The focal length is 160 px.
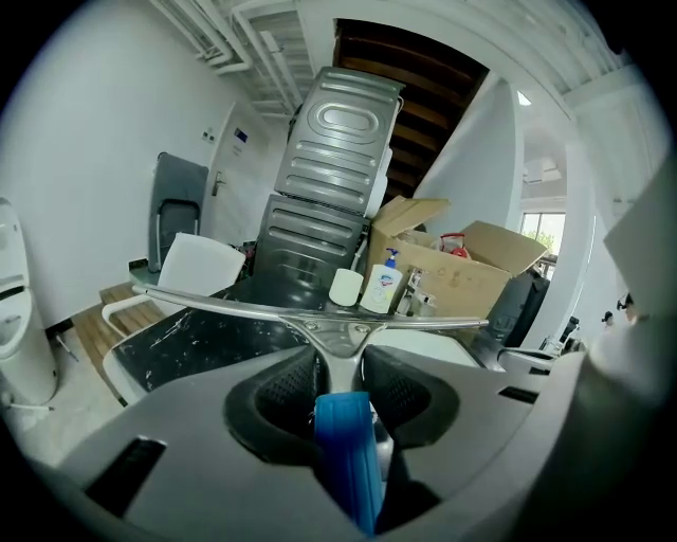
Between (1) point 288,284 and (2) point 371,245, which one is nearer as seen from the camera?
(1) point 288,284

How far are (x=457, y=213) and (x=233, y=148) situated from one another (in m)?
2.941

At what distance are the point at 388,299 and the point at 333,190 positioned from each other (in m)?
0.574

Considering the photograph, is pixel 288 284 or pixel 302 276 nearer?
pixel 288 284

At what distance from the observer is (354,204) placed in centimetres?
75.2

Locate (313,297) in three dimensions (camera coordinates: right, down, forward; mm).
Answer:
(-75, 83, 470)

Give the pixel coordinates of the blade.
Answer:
[316,313]

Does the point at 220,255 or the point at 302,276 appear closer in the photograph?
the point at 220,255

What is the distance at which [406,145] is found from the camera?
4.970ft

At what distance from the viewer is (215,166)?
1600mm

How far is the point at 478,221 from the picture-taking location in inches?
35.71

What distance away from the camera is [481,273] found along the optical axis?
0.494 metres

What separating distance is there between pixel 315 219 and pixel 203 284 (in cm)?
59.1

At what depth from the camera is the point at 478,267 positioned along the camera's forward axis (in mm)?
488

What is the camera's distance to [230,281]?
542 mm

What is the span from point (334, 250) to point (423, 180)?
6.429ft

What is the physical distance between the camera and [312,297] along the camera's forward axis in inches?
18.45

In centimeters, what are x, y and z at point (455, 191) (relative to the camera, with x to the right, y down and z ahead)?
(112.9, -76.8, 125.1)
